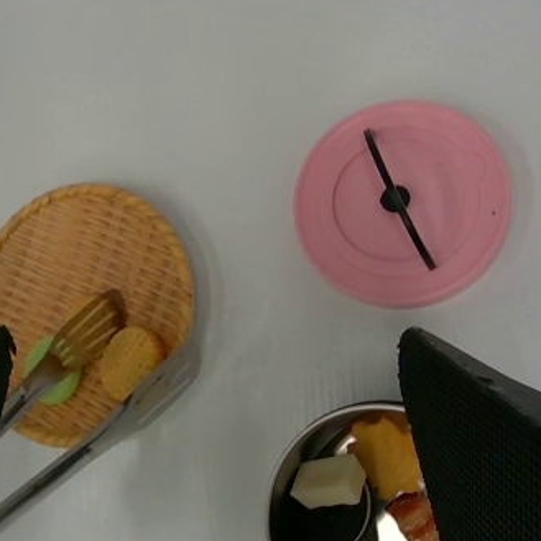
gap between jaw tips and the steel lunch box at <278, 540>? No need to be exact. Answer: 0.22 metres
